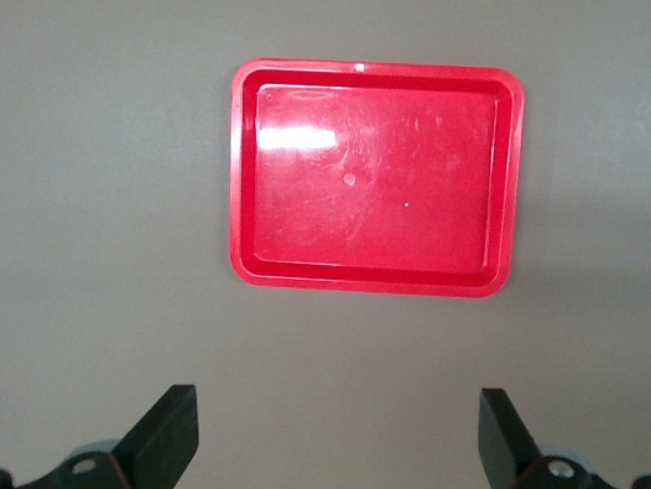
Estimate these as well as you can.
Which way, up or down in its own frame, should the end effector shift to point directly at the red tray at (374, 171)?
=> up
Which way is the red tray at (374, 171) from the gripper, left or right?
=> right
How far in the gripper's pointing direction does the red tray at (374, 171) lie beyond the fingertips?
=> 42.8 centimeters
